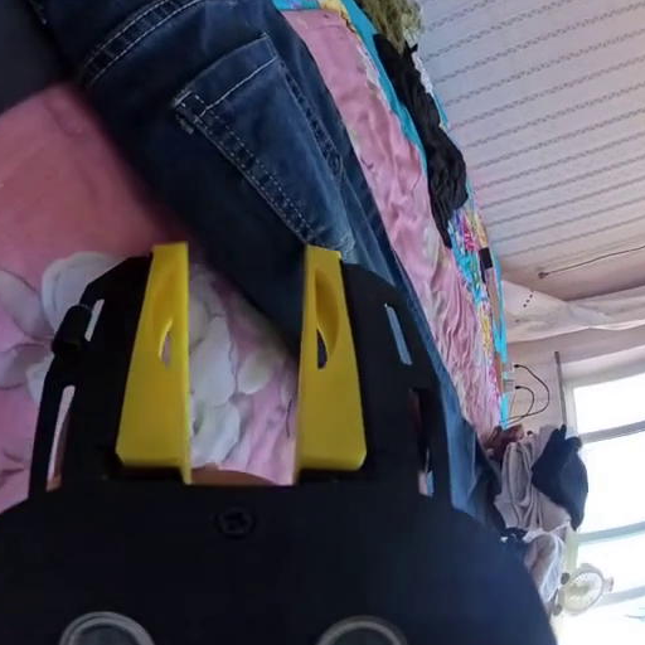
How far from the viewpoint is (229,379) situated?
238mm

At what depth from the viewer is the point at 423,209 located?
30.54 inches

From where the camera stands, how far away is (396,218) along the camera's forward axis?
0.615 m

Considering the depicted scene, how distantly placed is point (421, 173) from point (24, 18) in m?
0.863

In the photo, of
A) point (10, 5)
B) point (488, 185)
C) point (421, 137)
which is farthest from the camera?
point (488, 185)

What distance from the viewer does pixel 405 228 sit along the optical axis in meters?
0.651

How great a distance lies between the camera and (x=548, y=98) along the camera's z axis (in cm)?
167.2

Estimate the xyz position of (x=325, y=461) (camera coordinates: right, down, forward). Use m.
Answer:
(0.001, 0.028, 0.070)

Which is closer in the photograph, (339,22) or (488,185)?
(339,22)

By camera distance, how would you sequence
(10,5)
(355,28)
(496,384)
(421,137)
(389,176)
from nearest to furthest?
1. (10,5)
2. (389,176)
3. (355,28)
4. (421,137)
5. (496,384)

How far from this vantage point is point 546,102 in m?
1.694

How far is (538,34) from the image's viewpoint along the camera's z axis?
4.620 feet

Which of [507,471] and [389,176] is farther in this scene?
[507,471]

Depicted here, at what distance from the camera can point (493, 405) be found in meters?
1.452

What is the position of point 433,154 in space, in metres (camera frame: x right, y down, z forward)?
(0.361, -0.492, 0.991)

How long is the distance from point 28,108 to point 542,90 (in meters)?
2.479

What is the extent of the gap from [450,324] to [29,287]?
34.45 inches

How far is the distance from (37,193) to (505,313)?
291.8cm

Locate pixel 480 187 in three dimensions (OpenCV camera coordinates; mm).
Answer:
(1129, -868, 2244)

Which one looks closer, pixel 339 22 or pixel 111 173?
pixel 111 173

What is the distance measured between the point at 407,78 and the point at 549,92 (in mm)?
1463

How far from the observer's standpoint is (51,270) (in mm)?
141

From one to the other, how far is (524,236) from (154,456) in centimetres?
287.6
